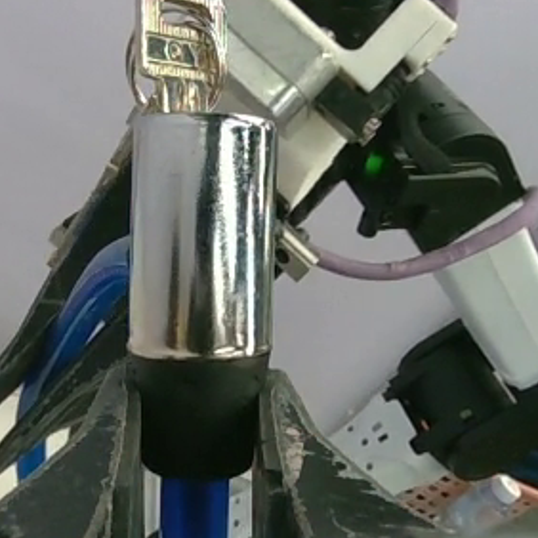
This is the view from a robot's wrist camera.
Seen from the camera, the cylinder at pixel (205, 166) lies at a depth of 12.1 cm.
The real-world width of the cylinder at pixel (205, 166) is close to 2.4 cm.
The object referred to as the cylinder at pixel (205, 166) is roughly 4.0 cm long.
